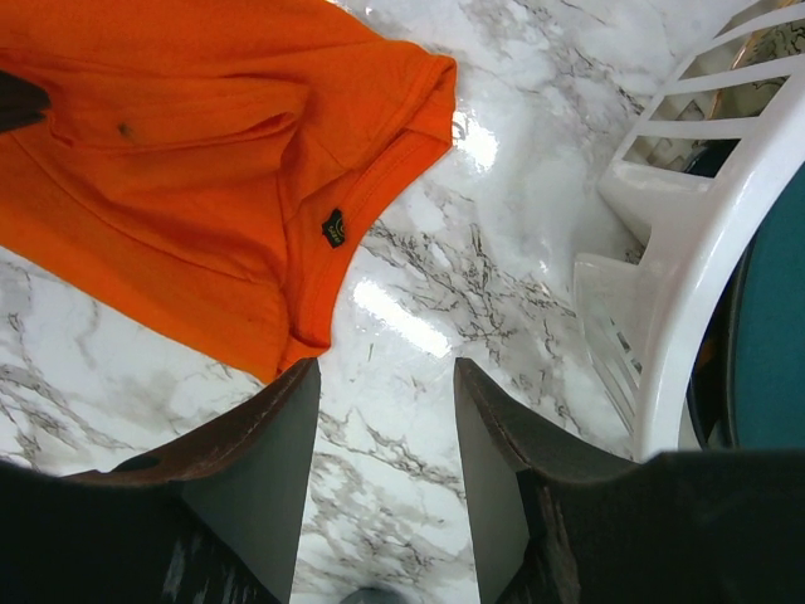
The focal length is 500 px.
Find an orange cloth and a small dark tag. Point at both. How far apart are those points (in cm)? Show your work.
Orange cloth: at (203, 144), depth ~ 26.3 cm
Small dark tag: at (333, 227), depth ~ 28.5 cm
Gap in the image plane ~ 7.9 cm
Depth gap = 28.5 - 26.3 = 2.2 cm
Straight-line distance = sqrt(gap in the image plane**2 + depth gap**2) = sqrt(7.9**2 + 2.2**2) = 8.2 cm
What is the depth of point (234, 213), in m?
0.284
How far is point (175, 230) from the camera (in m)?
0.286
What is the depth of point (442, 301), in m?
0.315
